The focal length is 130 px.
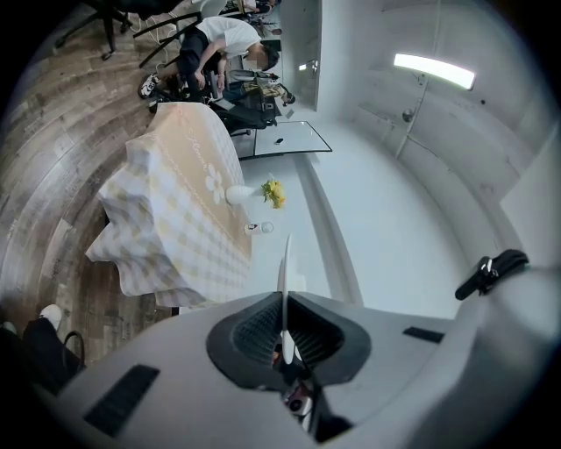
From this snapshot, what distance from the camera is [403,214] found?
3.470 ft

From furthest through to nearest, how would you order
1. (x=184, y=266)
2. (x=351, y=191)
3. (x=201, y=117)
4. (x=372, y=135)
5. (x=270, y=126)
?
(x=372, y=135) > (x=270, y=126) > (x=351, y=191) > (x=201, y=117) > (x=184, y=266)

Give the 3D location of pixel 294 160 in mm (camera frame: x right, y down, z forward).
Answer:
(174, -943, 1810)

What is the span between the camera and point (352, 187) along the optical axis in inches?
50.05

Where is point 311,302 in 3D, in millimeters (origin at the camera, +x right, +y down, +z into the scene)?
(21, 54, 84)

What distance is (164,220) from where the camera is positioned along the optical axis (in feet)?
0.822

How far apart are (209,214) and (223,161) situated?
1.209 feet

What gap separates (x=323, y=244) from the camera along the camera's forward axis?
1.066 meters

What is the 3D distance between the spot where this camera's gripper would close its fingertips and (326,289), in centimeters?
90.3

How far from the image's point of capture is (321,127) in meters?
2.412

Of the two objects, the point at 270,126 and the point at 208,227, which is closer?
the point at 208,227

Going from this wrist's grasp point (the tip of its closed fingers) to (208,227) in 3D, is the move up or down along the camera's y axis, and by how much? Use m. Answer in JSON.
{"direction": "up", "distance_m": 0.045}

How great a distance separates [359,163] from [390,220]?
3.182 ft

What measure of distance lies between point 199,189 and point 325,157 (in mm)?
1682

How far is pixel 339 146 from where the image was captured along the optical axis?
184.3 cm

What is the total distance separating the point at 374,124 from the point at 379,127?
6.88 inches

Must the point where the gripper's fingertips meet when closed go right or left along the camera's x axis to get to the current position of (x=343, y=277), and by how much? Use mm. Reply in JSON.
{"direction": "right", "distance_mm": 446}

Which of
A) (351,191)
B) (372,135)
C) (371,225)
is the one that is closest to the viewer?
(371,225)

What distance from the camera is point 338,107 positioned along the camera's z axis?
2.510m

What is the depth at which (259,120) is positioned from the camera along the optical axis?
1.180 meters

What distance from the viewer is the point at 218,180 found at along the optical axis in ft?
1.982

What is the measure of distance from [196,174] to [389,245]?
130.8 cm

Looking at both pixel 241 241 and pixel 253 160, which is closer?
pixel 241 241

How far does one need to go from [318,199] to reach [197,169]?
1.177 meters

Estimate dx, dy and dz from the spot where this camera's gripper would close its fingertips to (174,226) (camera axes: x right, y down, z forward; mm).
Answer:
(-284, -50, 176)

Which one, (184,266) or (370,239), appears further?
(370,239)

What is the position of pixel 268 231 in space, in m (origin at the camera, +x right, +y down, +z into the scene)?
(-0.103, 0.043, 0.999)
